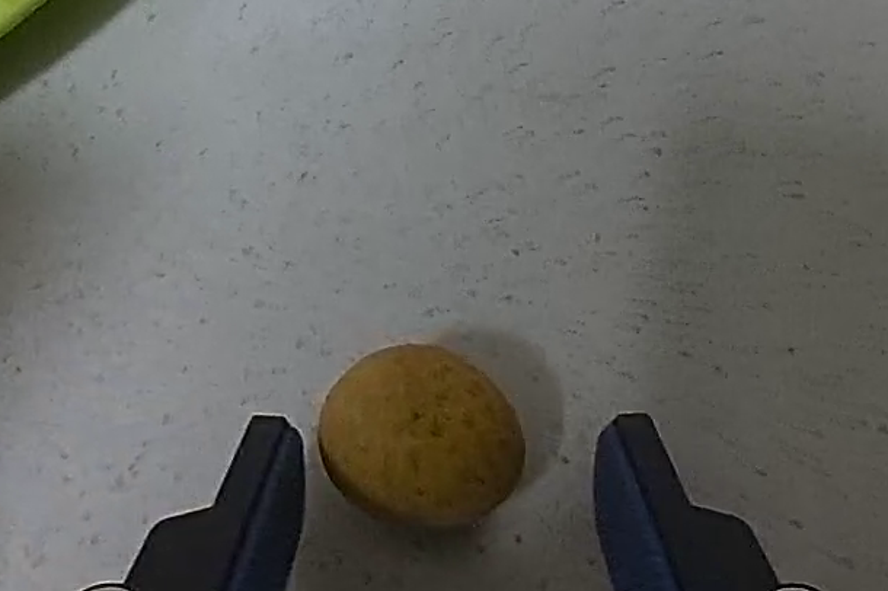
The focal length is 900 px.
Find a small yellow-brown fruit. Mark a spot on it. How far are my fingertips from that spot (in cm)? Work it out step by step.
Where the fingertips would meet: at (455, 443), depth ≈ 12.9 cm
Small yellow-brown fruit: at (422, 435), depth ≈ 11.0 cm
Ahead = object depth − fingertip depth = 11.0 − 12.9 = -1.9 cm
Right of the fingertips ≈ -0.4 cm
Down from the fingertips ≈ -0.7 cm
Distance = √(ahead² + right² + down²) = √((-1.9)² + (-0.4)² + (-0.7)²) = 2.1 cm
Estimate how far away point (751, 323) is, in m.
0.137
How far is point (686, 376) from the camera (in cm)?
13.3
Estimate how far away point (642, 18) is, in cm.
17.7
